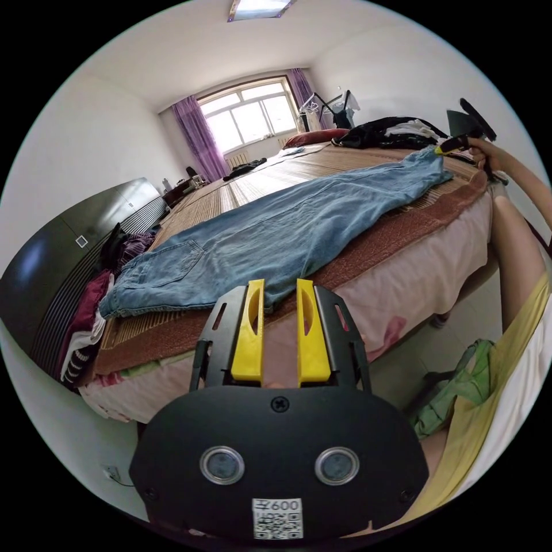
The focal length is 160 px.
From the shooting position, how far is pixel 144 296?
1.163 feet

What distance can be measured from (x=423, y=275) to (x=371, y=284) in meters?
0.129

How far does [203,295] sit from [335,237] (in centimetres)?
30.7

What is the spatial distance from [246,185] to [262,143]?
4.942m

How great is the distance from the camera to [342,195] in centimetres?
43.0

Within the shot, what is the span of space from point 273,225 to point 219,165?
17.537ft

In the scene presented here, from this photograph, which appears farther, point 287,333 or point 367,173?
point 367,173

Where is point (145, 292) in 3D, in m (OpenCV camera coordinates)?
(-0.375, 0.033, 0.365)

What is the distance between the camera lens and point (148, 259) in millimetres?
531

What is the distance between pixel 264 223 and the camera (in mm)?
456

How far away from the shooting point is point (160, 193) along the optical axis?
239.0cm

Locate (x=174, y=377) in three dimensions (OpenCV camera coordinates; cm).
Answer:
(-22.1, 20.3, 26.5)

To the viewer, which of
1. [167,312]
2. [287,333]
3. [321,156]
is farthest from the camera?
[321,156]

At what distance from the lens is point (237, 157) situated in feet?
13.962

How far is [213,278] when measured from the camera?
35.4 cm

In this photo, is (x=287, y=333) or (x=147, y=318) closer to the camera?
(x=287, y=333)

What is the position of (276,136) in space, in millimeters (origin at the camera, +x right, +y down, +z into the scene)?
(-74, -4760, 4096)

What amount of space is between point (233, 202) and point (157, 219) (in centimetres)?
211.3

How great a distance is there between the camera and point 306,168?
89.3 centimetres

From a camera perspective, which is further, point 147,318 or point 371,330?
point 147,318

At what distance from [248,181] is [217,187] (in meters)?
0.529

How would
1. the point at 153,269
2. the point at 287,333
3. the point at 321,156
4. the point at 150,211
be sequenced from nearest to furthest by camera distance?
the point at 287,333
the point at 153,269
the point at 321,156
the point at 150,211

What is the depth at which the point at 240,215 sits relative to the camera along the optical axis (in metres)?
0.570
